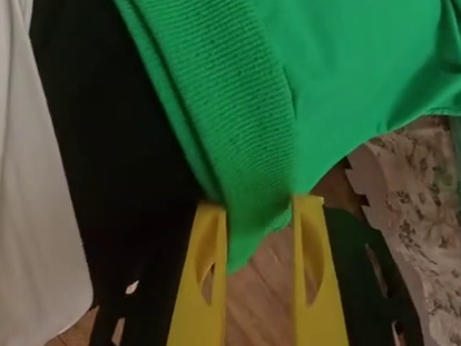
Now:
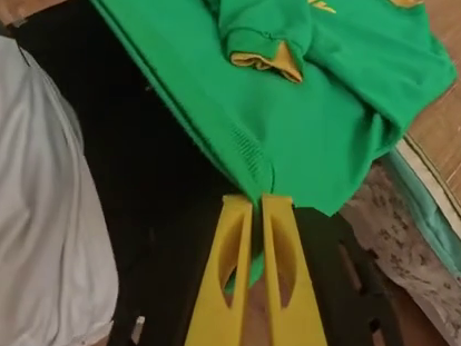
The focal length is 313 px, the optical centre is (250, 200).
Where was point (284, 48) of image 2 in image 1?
out of view
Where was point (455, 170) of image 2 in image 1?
out of view
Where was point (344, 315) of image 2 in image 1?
on the gripper
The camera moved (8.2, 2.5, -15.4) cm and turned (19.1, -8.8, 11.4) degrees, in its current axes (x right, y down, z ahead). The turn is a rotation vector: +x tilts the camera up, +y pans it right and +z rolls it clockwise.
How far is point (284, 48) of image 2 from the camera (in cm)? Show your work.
Same point in image 1: out of view, so can't triangulate
Estimated depth: about 39.9 cm
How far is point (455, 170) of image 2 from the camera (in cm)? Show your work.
Same point in image 1: out of view, so can't triangulate
Estimated depth: about 44.0 cm
